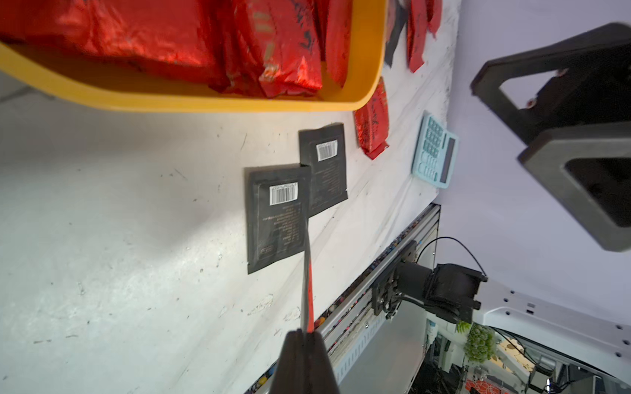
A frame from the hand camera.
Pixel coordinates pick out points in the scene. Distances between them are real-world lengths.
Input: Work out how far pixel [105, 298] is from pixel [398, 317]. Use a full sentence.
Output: A straight line from pixel [105, 298] to pixel [398, 317] would be 60.7 centimeters long.
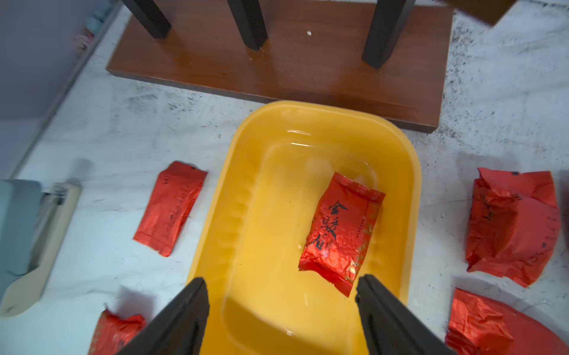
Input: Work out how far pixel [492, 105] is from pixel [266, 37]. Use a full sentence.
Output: A straight line from pixel [492, 105] to pixel [266, 37] would be 27.9 centimeters long.
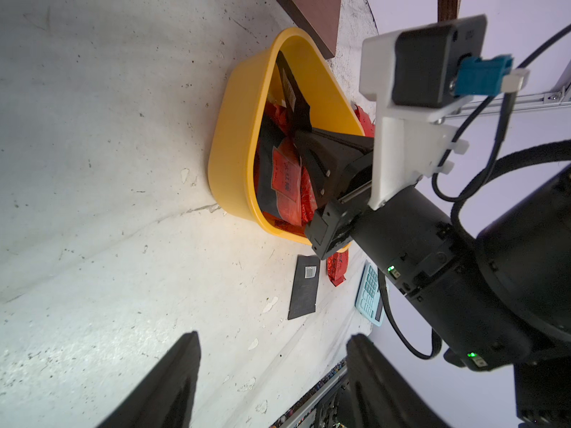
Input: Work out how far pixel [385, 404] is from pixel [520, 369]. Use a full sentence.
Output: A straight line from pixel [385, 404] to pixel [520, 369] would be 14.2 centimeters long.
